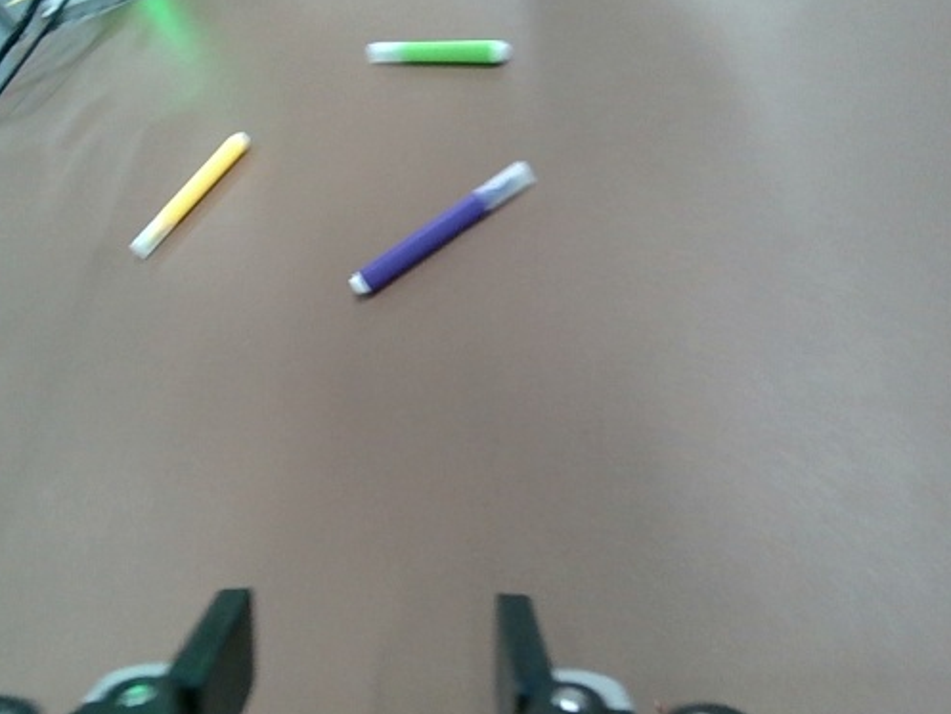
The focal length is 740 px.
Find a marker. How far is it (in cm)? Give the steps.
Pixel: (513, 178)
Opposite edges: (354, 289), (529, 168)
Span in the image = √((529 - 354)² + (289 - 168)²) = 213 px
Physical span ≈ 13.5 cm
Distance from the camera = focal length · physical span / span in the image = 740 · 13.5 / 213 = 46.9 cm
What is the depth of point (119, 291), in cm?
58.1
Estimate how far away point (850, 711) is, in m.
0.259
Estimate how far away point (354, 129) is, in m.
0.580
